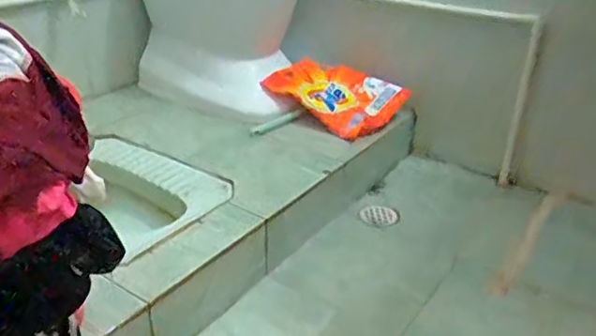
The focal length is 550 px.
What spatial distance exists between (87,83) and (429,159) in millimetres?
916

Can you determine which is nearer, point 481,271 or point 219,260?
point 219,260

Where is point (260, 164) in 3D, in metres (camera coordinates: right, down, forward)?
(-0.089, -0.008, 1.330)

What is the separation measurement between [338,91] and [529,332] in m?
0.694

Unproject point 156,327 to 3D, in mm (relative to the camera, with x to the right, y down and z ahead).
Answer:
(-229, 258, 899)

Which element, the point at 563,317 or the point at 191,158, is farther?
the point at 191,158

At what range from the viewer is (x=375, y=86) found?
1.403m

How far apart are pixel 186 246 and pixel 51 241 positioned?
0.418 meters

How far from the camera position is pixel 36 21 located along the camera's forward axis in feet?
4.369

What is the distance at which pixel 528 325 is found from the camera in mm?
1009

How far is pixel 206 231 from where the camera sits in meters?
1.000

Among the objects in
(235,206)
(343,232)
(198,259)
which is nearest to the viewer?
(198,259)

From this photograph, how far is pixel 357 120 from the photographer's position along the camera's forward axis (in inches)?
51.76

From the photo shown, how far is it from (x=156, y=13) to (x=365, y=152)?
2.599ft

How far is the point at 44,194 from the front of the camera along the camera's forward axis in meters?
0.492

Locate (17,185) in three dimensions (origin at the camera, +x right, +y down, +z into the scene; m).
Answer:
(-0.239, 0.015, 0.472)

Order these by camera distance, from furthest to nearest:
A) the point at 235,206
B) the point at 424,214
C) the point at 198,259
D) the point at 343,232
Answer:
1. the point at 424,214
2. the point at 343,232
3. the point at 235,206
4. the point at 198,259

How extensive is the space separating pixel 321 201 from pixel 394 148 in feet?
0.867

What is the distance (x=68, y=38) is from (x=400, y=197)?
904mm

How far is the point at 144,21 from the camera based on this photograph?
1.530m

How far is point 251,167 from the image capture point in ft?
4.402

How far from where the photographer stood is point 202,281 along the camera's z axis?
38.37 inches

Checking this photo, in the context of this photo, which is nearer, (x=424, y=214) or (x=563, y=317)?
(x=563, y=317)
